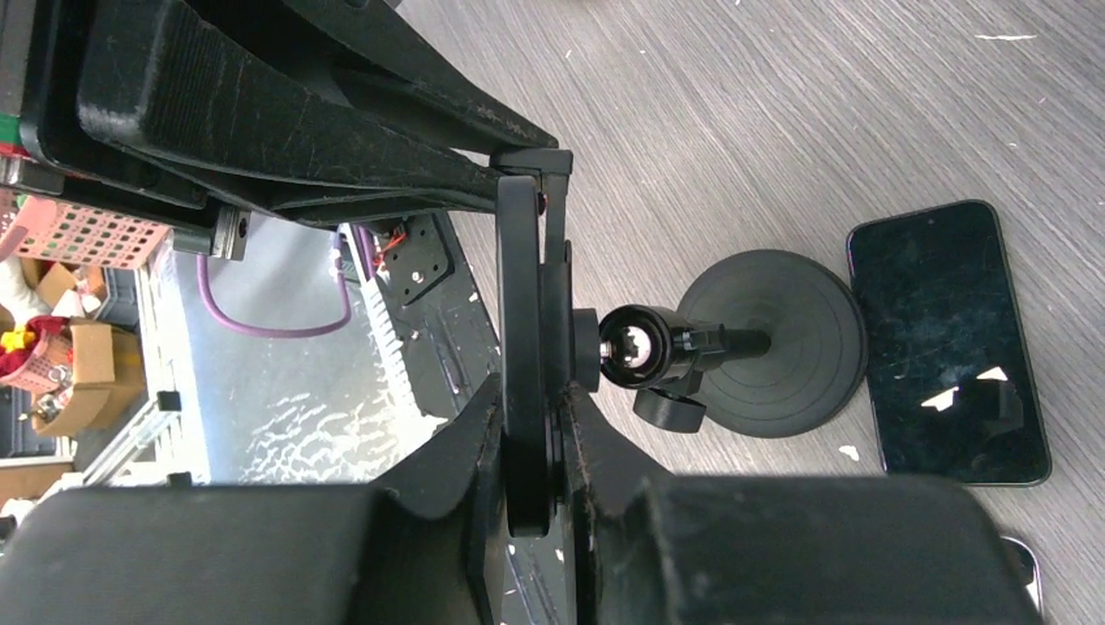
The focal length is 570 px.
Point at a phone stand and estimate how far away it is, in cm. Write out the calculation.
Position in the image: (749, 309)
Edges: (701, 275), (775, 436)
Size in the image = sqrt((775 - 701)^2 + (436 - 275)^2) = 177 px
Actual size: about 11.0 cm
Distance = focal length * actual size / size in the image = 570 * 11.0 / 177 = 35.4 cm
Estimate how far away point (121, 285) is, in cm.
269.0
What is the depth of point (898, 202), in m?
0.32
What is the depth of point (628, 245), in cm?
41.5
